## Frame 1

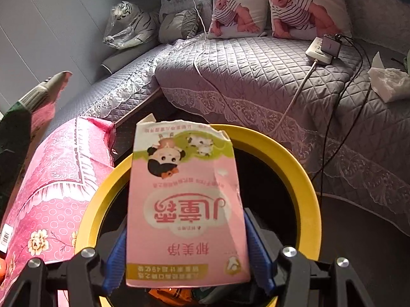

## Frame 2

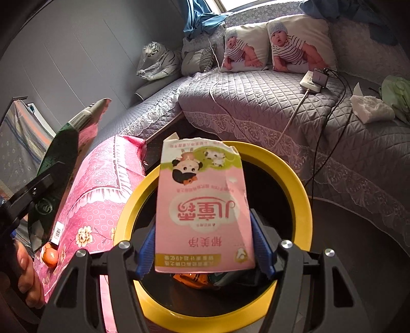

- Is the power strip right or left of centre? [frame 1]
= right
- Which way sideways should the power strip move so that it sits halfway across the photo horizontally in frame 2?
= left
